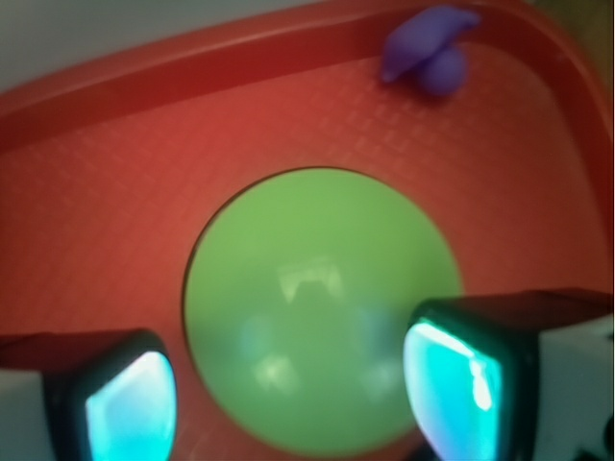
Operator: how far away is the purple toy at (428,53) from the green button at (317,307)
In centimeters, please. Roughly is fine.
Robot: 9 cm.
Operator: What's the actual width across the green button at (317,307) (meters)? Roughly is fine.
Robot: 0.06 m.
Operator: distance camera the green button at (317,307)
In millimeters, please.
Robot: 76 mm.
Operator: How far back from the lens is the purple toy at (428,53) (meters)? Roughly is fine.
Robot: 0.10 m.
